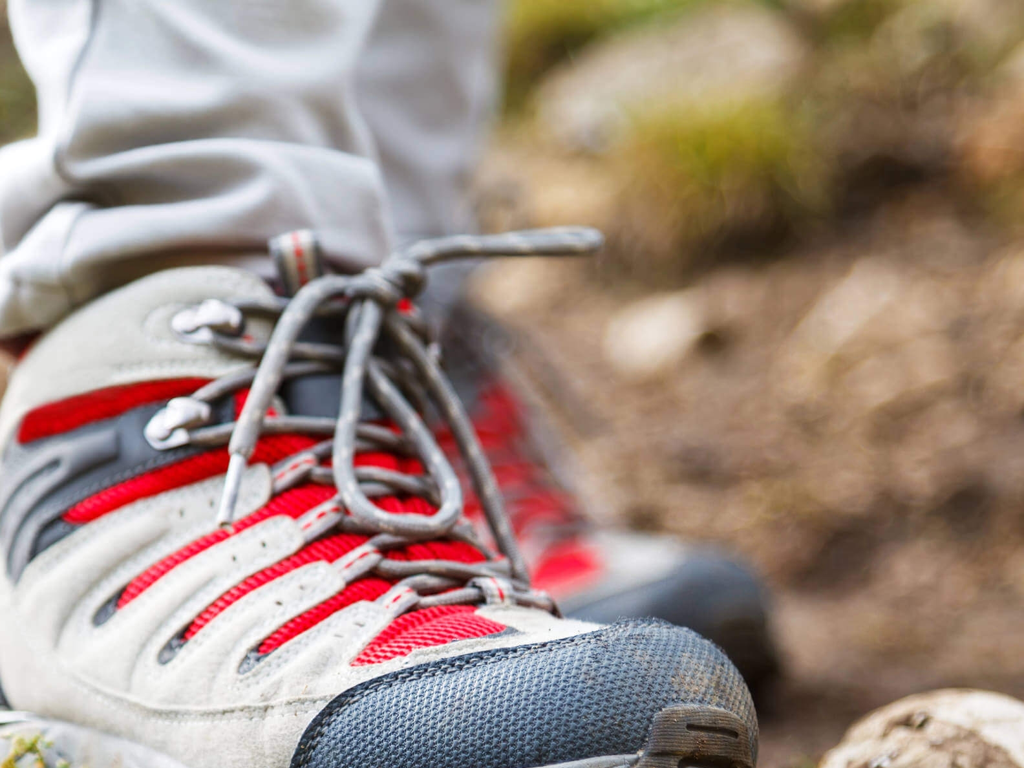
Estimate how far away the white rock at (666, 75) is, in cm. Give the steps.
Edge pixels: (533, 119), (797, 36)
Real size ~ 20.1 cm
Size in pixels = sqrt((797 - 533)**2 + (119 - 36)**2) = 277 px
Focal length ~ 4100 px
Distance = focal length * real size / size in pixels = 4100 * 20.1 / 277 = 297.5 cm
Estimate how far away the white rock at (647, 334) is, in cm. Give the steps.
Edge pixels: (603, 333), (704, 333)
Real size ~ 5.6 cm
Size in pixels = 704 - 603 = 101 px
Distance = focal length * real size / size in pixels = 4100 * 5.6 / 101 = 227.3 cm
